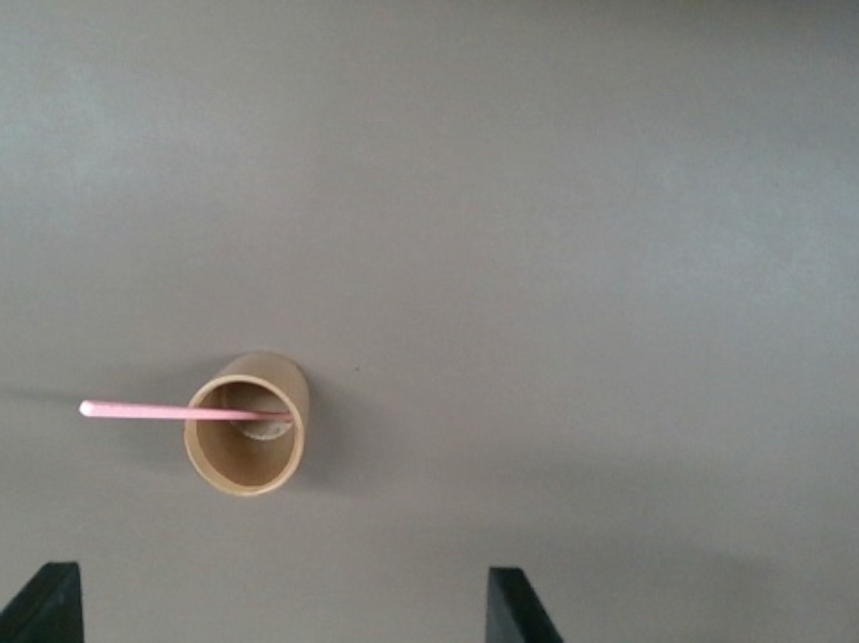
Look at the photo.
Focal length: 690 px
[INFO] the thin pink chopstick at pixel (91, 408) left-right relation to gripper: left
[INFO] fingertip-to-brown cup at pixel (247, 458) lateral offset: 0.053 m left
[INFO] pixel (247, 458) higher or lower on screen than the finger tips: higher
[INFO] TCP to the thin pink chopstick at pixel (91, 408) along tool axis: 0.211 m
